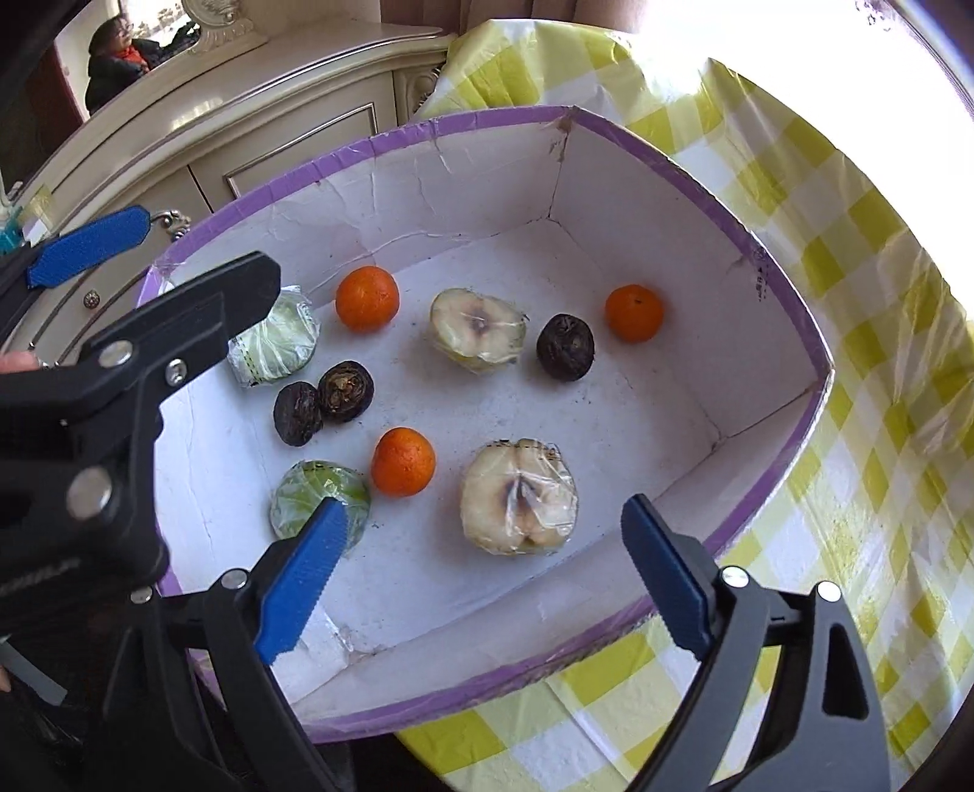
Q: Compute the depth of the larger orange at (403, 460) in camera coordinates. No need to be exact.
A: Its depth is about 19 centimeters.
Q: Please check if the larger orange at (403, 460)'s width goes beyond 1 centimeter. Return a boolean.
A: true
